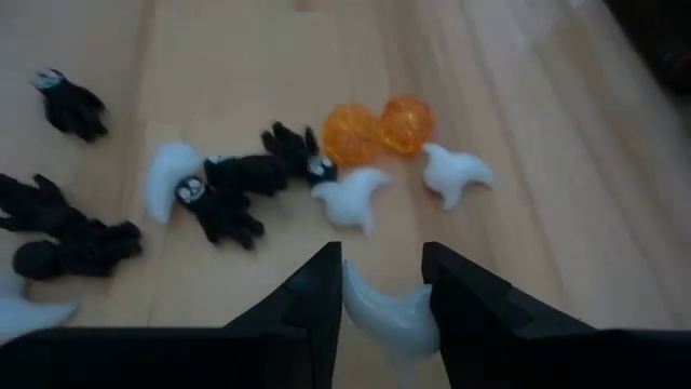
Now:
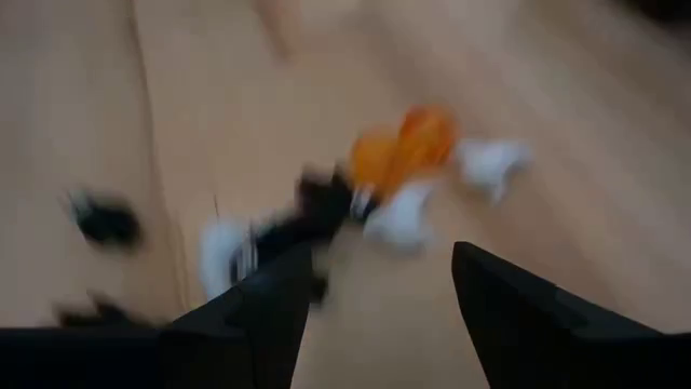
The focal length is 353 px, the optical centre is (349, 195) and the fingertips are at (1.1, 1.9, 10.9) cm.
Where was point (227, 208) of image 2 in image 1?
[191, 137]
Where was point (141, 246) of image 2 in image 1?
[101, 141]
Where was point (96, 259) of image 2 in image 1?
[52, 138]
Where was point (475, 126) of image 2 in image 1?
[449, 134]
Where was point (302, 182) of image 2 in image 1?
[269, 135]
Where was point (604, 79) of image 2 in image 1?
[592, 129]
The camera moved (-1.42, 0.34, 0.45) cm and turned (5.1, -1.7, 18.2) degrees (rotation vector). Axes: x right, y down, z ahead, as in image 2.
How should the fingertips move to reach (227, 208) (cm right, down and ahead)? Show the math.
Match in image 1: (191, 137)
Lens distortion: small
Corrected for the turn = (191, 137) rotated by (-5.1, 1.7, -18.2) degrees = (199, 218)
Parallax in x = 199 - 227 = -28 px
Pixels from centre = 199 - 349 = -150 px
Depth = (focal length · move right - pixels from centre · move ahead) / parallax = (353 · (-1.42) - (-150) · 0.45) / (-28) = (-501.26 - (-67.5)) / (-28) = -433.76 / (-28) = 15.5 cm
Right of the camera = (x - centre x) · depth / focal length = (227 - 349) · 15.5 / 353 = -5.4 cm
Down from the camera = (y - centre y) · depth / focal length = (208 - 195) · 15.5 / 353 = 0.6 cm
From the fingertips = (right, down, depth) - fingertips = (-5.4, 0.6, 15.5) - (1.1, 1.9, 10.9) = (-6.5, -1.3, 4.6) cm
Is that point where the fingertips would close? no
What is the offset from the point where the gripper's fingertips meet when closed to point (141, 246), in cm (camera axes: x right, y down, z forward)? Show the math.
Match in image 1: (101, 141)
Lens distortion: small, but the parallax is too slight for a reliable depth
Depth by eye ≈ 15.1 cm
Right of the camera = (x - centre x) · depth / focal length = (141 - 349) · 15.1 / 353 = -8.9 cm
Down from the camera = (y - centre y) · depth / focal length = (246 - 195) · 15.1 / 353 = 2.2 cm
From the fingertips = (right, down, depth) - fingertips = (-8.9, 2.2, 15.1) - (1.1, 1.9, 10.9) = (-10.0, 0.3, 4.2) cm
Is that point where the fingertips would close? no
